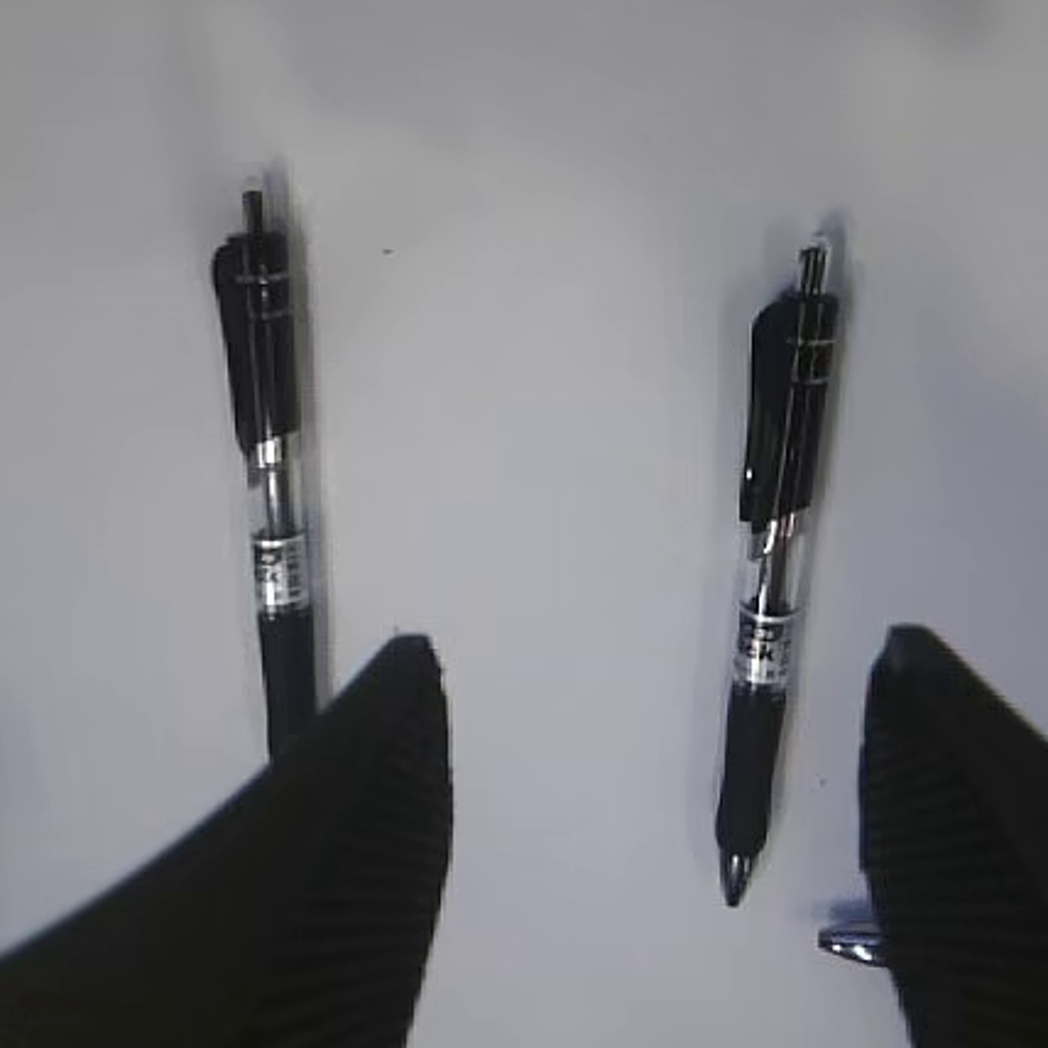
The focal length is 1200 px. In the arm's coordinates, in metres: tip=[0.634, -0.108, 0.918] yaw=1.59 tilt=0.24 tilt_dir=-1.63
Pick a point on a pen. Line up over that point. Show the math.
Pen: at (792, 331)
Spot straight below the gripper: (782, 307)
Gap right in the picture ≈ 0.002 m
Gap up in the picture ≈ -0.004 m
Picture right, in the arm's axes = (cos(yaw), sin(yaw)) = (cos(1.59), sin(1.59)) = (-0.019, 1.000)
Picture up, in the arm's axes = (-sin(yaw), cos(yaw)) = (-1.000, -0.019)
Move = gap right × picture right + gap up × picture up = 0.002 × (-0.019, 1.000) + (-0.004) × (-1.000, -0.019) = (0.004, 0.002) m
Goal = tip + move = (0.634, -0.108) + (0.004, 0.002) = (0.638, -0.106) m
Distance to move = √(0.004² + 0.002²) = 0.004 m
Already lined up (within 0.02 m)? 0.004 < 0.02, so yes
